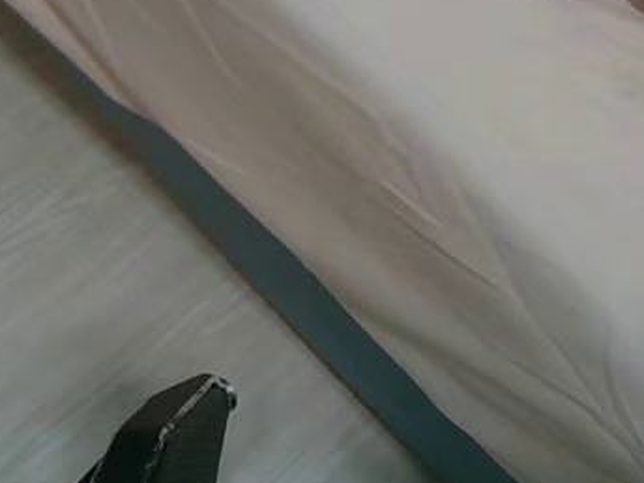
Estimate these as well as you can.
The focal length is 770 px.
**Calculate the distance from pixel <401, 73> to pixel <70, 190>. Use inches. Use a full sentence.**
The estimated distance from pixel <70, 190> to pixel <401, 73> is 20.7 inches.

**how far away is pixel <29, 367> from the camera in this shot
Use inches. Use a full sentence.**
Pixel <29, 367> is at a depth of 28.8 inches.

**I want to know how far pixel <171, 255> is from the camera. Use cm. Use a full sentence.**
From where the picture was taken, pixel <171, 255> is about 79.8 centimeters away.

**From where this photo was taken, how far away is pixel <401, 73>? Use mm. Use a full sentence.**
The depth of pixel <401, 73> is 385 millimeters.

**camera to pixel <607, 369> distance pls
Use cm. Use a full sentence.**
Looking through the camera, pixel <607, 369> is about 36.5 centimeters away.

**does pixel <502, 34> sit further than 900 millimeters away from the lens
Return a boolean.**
false

